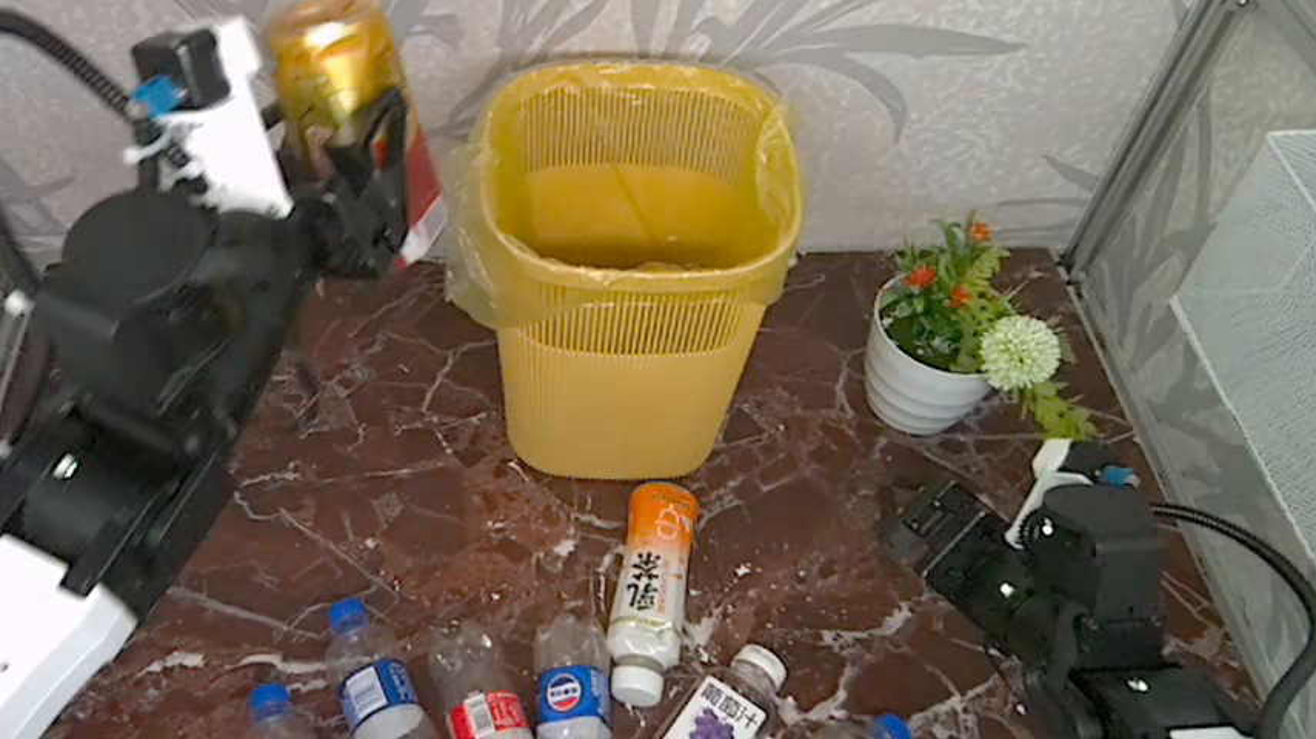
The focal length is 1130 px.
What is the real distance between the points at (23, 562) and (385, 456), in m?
0.626
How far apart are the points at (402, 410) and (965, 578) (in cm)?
54.0
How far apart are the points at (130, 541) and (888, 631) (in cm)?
70.7
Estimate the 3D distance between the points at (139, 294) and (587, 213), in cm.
67.2
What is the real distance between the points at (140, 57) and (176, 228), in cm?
9.5
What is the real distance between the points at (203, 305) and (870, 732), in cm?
65.4
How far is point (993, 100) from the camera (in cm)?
112.9
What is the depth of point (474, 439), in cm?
108.2
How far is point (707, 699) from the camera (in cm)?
87.5
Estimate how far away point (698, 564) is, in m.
0.992
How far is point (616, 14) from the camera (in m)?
1.050
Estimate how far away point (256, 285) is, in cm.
52.7
